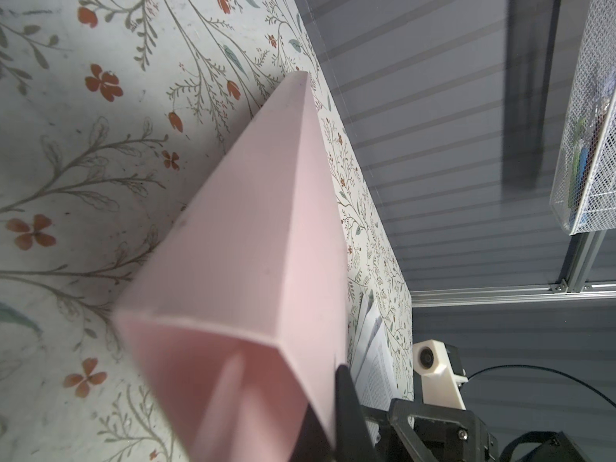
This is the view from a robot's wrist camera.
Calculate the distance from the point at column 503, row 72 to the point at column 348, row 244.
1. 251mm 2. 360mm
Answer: 2.
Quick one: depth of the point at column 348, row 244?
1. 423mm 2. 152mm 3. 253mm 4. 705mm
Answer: 1.
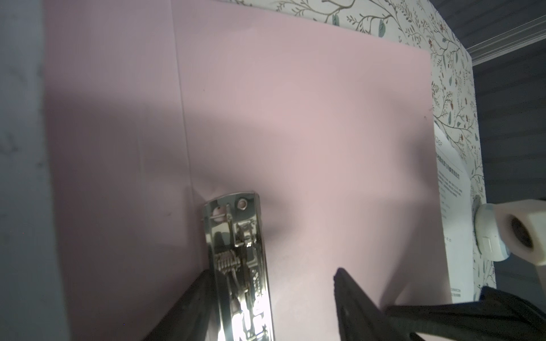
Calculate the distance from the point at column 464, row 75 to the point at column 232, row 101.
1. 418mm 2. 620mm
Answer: 2.
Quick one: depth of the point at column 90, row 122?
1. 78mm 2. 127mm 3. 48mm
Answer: 1.
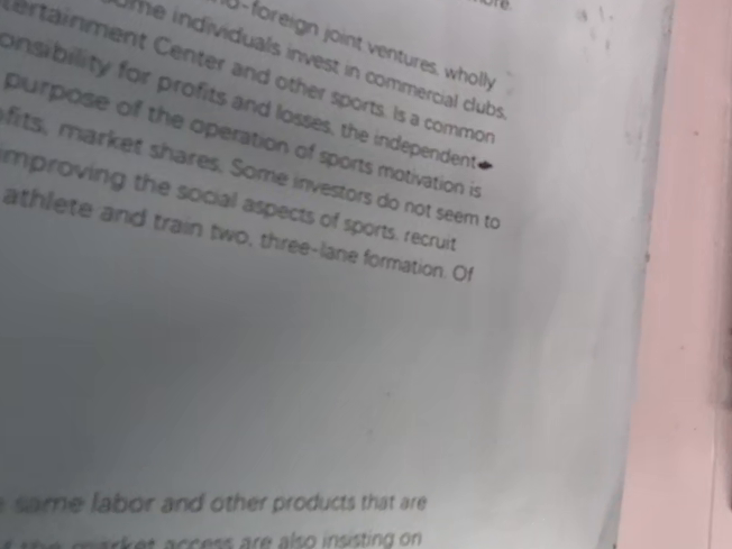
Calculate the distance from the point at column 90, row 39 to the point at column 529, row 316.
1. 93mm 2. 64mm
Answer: 1.
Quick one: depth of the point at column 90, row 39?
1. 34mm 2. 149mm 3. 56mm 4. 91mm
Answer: 2.
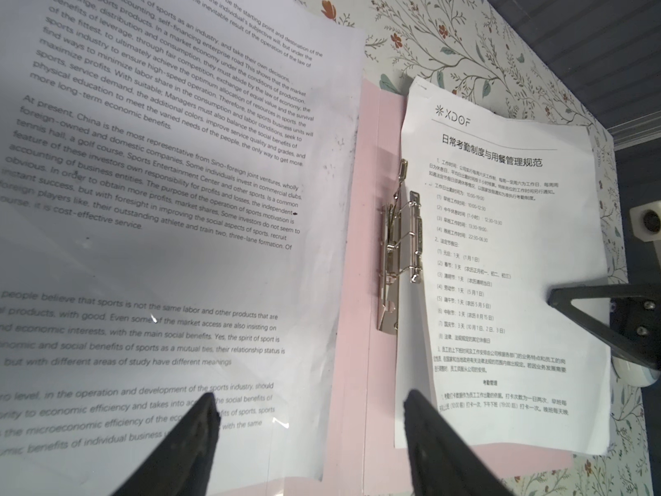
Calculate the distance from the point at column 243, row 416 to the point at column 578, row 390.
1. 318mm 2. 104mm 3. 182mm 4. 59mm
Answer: 1.
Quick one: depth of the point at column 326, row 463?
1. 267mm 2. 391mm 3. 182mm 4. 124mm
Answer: 3.
